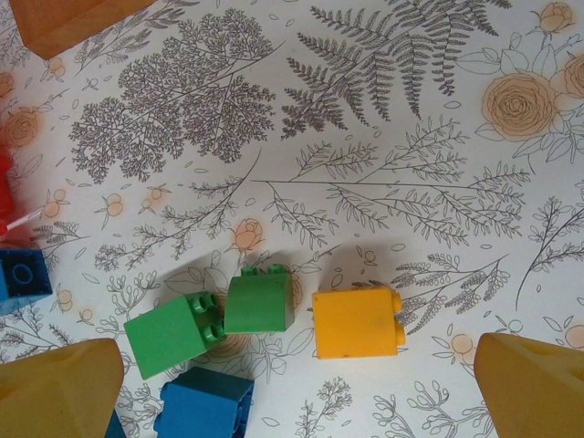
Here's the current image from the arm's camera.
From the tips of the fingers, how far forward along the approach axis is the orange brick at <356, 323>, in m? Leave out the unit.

0.064

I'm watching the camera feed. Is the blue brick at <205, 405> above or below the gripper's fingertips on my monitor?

below

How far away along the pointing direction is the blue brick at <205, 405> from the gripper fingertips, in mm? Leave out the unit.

51

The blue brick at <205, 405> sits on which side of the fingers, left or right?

left

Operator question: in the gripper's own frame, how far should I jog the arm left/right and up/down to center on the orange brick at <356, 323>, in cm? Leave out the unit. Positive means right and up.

(2.9, -4.6)

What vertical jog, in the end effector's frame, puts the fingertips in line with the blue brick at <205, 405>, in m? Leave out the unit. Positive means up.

-0.087

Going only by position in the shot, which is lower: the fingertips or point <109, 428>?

point <109, 428>

